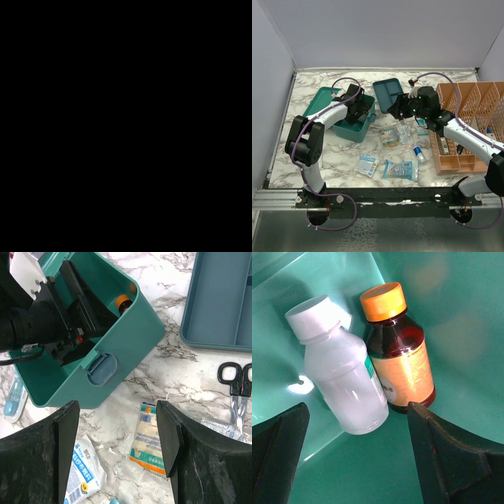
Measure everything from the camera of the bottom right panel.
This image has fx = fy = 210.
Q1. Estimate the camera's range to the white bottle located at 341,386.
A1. In camera coordinates, the white bottle located at 341,386 has a depth of 13.5 cm.

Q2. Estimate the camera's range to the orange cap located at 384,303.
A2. In camera coordinates, the orange cap located at 384,303 has a depth of 12.7 cm.

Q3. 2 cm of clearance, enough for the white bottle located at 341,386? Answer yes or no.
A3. no

